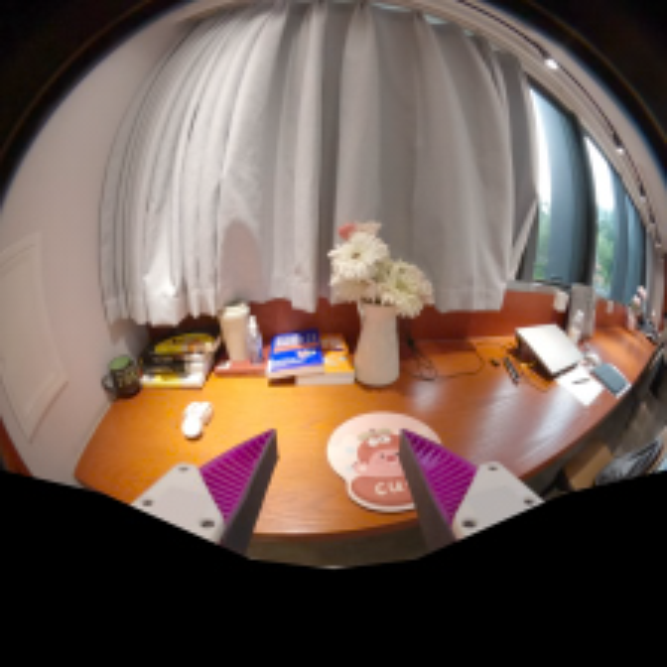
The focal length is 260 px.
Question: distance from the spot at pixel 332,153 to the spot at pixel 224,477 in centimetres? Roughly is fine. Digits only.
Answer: 71

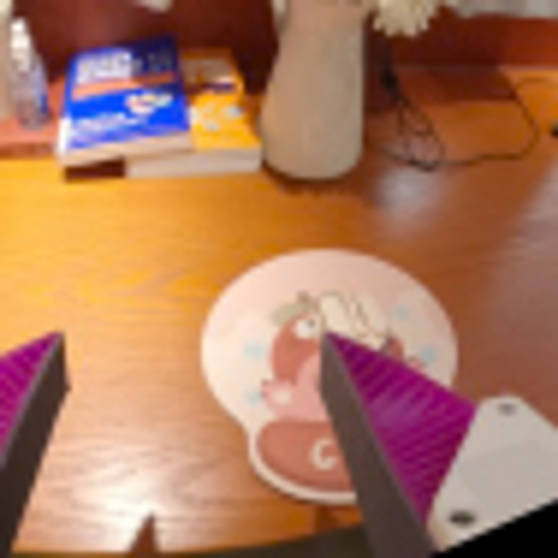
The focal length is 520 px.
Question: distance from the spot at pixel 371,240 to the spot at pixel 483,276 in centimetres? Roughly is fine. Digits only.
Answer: 13

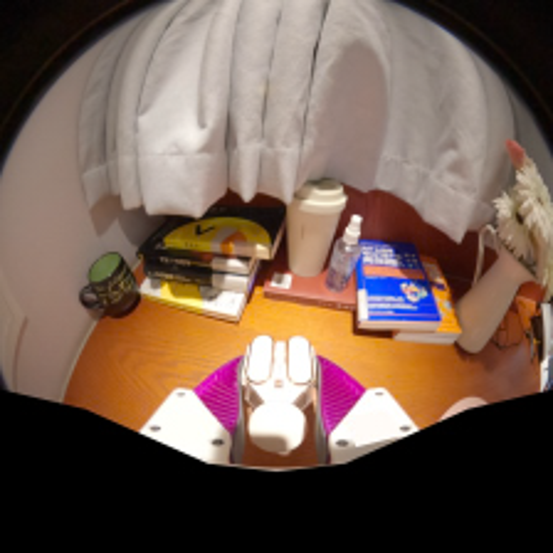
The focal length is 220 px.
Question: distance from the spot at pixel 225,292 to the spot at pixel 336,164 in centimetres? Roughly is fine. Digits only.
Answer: 27

